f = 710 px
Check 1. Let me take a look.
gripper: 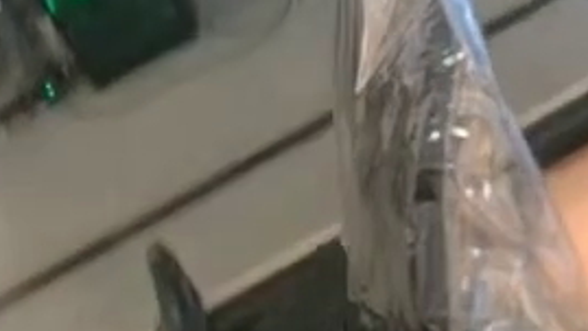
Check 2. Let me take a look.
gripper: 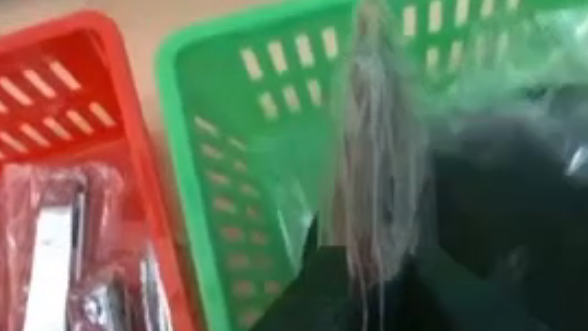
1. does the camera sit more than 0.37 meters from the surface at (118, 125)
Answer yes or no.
No.
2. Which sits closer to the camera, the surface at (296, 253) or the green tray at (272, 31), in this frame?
The green tray at (272, 31).
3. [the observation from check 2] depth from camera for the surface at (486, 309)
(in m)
0.08 meters.
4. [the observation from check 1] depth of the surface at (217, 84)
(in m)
2.53 meters.
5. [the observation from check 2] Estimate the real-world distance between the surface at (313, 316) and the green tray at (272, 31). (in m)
0.11 meters.
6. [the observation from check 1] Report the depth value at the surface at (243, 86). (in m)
2.45 meters.
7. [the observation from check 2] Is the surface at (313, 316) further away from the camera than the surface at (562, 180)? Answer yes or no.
No.
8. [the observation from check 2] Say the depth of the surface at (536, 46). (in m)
0.17 meters.
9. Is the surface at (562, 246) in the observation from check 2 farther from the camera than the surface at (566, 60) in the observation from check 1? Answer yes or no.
No.
